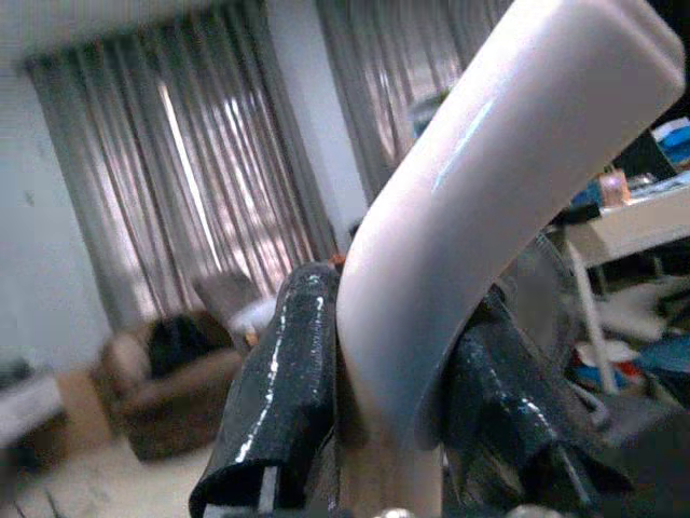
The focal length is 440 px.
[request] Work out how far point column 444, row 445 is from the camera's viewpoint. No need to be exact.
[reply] 70 millimetres
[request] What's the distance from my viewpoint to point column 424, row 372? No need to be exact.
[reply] 68 millimetres
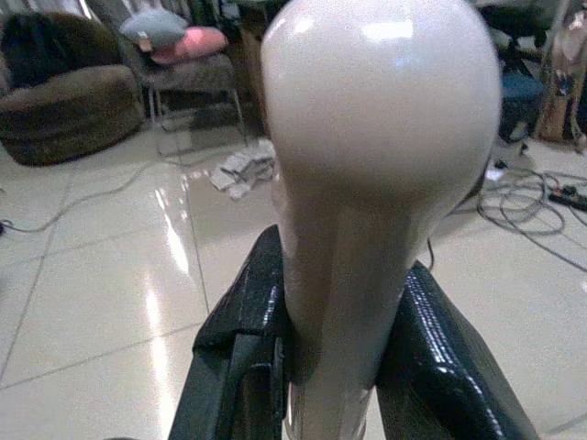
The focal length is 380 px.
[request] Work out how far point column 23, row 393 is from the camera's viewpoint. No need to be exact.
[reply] 872 millimetres
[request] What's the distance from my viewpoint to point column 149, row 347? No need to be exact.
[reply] 932 millimetres
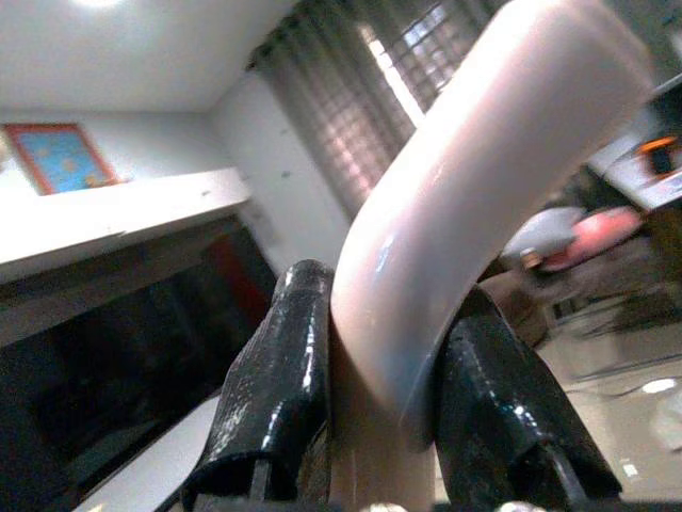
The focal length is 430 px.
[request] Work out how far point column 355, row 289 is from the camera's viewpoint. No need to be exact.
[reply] 69 millimetres
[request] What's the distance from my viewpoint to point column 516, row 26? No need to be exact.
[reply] 63 millimetres
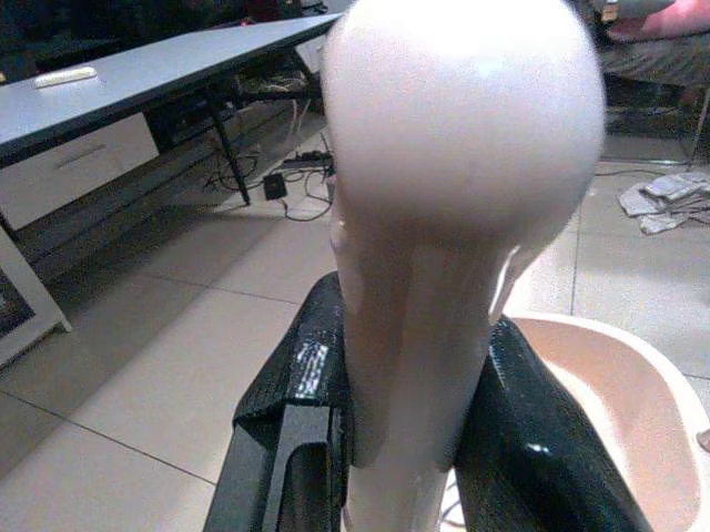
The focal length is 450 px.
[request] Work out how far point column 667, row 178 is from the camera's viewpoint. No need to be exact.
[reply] 1341 millimetres
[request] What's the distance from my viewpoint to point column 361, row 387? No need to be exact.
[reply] 64 millimetres
